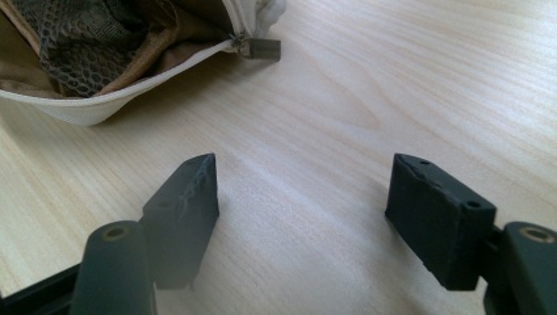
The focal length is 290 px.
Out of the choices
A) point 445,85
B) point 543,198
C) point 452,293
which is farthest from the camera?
point 445,85

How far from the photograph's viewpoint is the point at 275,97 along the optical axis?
14.0cm

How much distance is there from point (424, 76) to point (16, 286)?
19.2 cm

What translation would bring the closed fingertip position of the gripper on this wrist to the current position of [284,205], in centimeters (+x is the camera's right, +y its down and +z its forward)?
(-0.6, 1.2, 0.0)

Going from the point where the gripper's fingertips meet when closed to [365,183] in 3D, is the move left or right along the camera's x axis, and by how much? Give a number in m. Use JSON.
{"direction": "right", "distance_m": 0.027}

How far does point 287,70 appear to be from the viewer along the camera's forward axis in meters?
0.150

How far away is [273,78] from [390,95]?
5.9cm

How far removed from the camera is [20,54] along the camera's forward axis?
126 millimetres

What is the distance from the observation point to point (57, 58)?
0.115 meters

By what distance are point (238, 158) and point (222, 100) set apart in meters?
0.034

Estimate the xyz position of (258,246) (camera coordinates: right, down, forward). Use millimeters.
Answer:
(-7, 33, 105)

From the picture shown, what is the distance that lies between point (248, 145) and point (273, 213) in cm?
3.3

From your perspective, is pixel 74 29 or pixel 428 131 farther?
pixel 428 131

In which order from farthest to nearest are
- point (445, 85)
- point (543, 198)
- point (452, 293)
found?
point (445, 85), point (543, 198), point (452, 293)

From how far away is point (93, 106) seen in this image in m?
0.107

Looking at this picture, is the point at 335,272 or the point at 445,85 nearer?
the point at 335,272

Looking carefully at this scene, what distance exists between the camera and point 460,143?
0.126 metres

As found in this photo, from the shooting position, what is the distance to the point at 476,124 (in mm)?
132

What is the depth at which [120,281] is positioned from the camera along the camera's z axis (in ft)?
0.154

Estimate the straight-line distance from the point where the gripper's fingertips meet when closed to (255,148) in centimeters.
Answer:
2.5

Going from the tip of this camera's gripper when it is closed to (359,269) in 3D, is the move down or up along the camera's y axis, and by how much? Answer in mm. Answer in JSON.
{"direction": "down", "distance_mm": 33}

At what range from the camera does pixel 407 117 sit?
0.439 ft

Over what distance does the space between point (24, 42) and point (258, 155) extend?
117 mm

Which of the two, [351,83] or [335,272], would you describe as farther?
[351,83]

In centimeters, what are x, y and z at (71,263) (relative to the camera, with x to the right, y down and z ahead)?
(-7.3, 3.8, 10.1)

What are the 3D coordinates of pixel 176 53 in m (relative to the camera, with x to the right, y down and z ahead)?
(-0.041, -0.042, 0.116)
